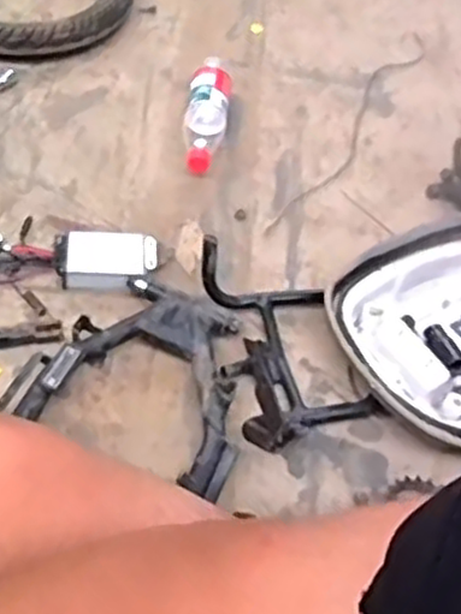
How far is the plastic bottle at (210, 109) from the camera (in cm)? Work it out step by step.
Edge pixels: (213, 57), (198, 175)
True size ≈ 17.7 cm
Size in the image = sqrt((213 - 198)^2 + (175 - 57)^2) = 119 px
Focal length ≈ 770 px
Depth = focal length * true size / size in the image = 770 * 17.7 / 119 = 114.5 cm
